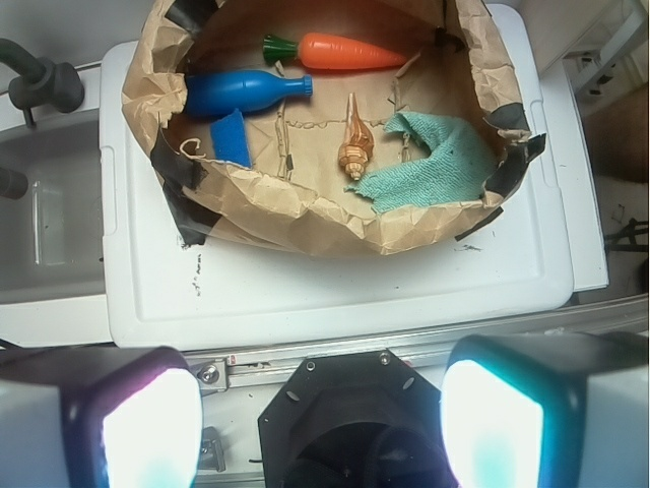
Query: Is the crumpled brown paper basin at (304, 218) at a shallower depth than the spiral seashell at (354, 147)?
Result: Yes.
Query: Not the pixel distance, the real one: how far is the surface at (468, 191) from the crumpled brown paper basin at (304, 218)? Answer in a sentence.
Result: From the surface at (468, 191) to the crumpled brown paper basin at (304, 218) it is 0.158 m.
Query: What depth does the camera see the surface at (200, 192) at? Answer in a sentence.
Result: The z-distance from the camera to the surface at (200, 192) is 0.194 m.
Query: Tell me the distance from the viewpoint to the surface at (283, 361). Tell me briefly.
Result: The scene depth at the surface at (283, 361) is 0.293 m.
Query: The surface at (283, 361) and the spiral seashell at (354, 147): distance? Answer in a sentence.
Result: The distance of the surface at (283, 361) from the spiral seashell at (354, 147) is about 0.192 m.
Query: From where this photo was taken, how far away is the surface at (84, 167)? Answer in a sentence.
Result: The image puts the surface at (84, 167) at a depth of 0.331 m.
